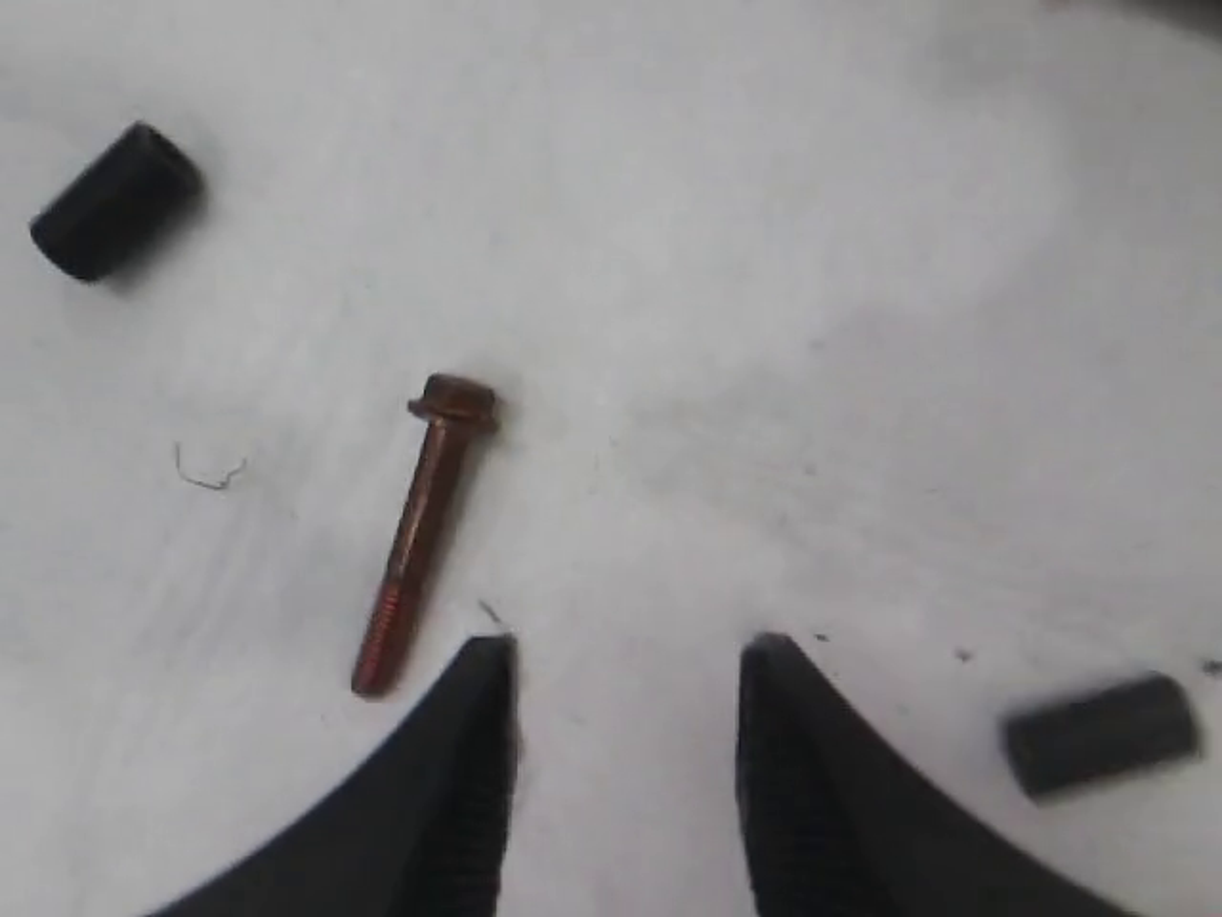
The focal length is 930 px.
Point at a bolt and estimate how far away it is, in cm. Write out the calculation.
Pixel: (432, 528)
Edge pixels: (398, 676), (459, 377)
Size in pixels = √((459 - 398)² + (676 - 377)²) = 305 px
Actual size ≈ 6.5 cm
Distance from the camera = focal length · actual size / size in pixels = 930 · 6.5 / 305 = 19.8 cm
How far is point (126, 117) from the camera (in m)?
0.201
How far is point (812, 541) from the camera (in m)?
0.189
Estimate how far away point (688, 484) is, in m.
0.192
